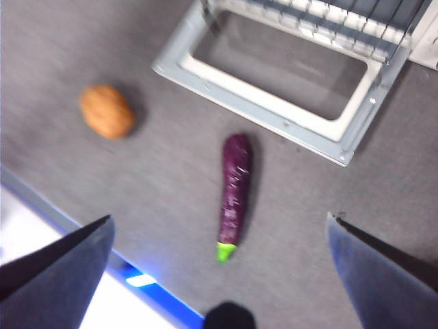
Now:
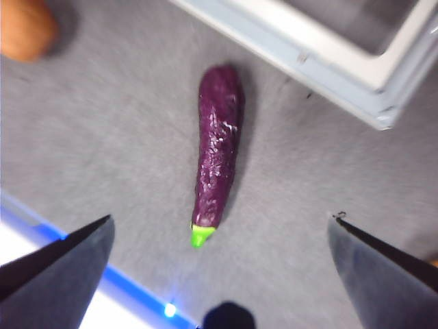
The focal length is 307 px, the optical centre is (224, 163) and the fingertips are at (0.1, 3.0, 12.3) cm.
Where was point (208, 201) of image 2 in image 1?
[228, 222]
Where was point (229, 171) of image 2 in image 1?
[243, 202]
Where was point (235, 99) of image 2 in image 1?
[246, 153]
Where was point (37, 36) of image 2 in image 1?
[123, 123]
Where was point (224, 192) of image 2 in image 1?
[240, 218]
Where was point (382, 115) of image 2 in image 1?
[342, 156]
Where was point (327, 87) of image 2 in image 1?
[305, 141]
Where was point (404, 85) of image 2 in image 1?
[354, 137]
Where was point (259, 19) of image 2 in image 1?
[258, 105]
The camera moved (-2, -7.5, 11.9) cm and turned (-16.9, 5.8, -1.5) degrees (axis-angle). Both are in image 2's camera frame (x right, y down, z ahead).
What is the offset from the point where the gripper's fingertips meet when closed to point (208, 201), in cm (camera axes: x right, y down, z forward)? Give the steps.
Same point in image 1: (228, 222)
Lens distortion: small
Corrected for the turn = (228, 222) rotated by (16.9, -5.8, 1.5) degrees = (196, 130)
Parallax in y = 130 - 201 = -71 px
Pixels from centre = 130 - 163 = -33 px
Depth = (focal length · move down - pixels from centre · move ahead) / parallax = (307 · (-7.5) - (-33) · 11.9) / (-71) = (-2302.5 - (-392.7)) / (-71) = -1909.8 / (-71) = 26.9 cm
Right of the camera = (x - centre x) · depth / focal length = (208 - 224) · 26.9 / 307 = -1.4 cm
Down from the camera = (y - centre y) · depth / focal length = (201 - 163) · 26.9 / 307 = 3.3 cm
Offset = (right, down, depth) - fingertips = (-1.4, 3.3, 26.9) - (0.1, 3.0, 12.3) = (-1.5, 0.3, 14.6) cm
Between the fingers? no
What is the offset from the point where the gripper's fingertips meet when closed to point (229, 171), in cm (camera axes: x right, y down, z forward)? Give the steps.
Same point in image 1: (243, 202)
Lens distortion: small
Corrected for the turn = (243, 202) rotated by (16.9, -5.8, 1.5) degrees = (212, 111)
Parallax in y = 111 - 171 = -60 px
Pixels from centre = 111 - 163 = -52 px
Depth = (focal length · move down - pixels from centre · move ahead) / parallax = (307 · (-7.5) - (-52) · 11.9) / (-60) = (-2302.5 - (-618.8)) / (-60) = -1683.7 / (-60) = 28.1 cm
Right of the camera = (x - centre x) · depth / focal length = (229 - 224) · 28.1 / 307 = 0.5 cm
Down from the camera = (y - centre y) · depth / focal length = (171 - 163) · 28.1 / 307 = 0.7 cm
Offset = (right, down, depth) - fingertips = (0.5, 0.7, 28.1) - (0.1, 3.0, 12.3) = (0.4, -2.3, 15.8) cm
Between the fingers? no
